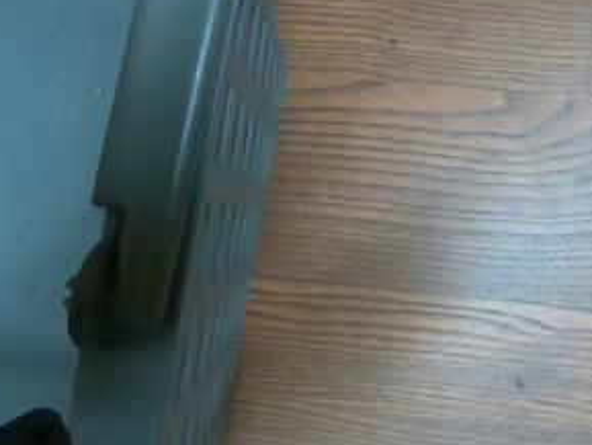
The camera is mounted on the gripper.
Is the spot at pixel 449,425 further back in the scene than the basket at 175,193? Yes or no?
Yes.
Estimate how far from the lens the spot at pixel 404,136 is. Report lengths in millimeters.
390
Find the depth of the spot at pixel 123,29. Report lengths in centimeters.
41.2
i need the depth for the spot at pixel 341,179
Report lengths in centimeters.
39.5
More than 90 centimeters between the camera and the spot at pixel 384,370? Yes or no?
No.
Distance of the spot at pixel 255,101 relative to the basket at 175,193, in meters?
0.144
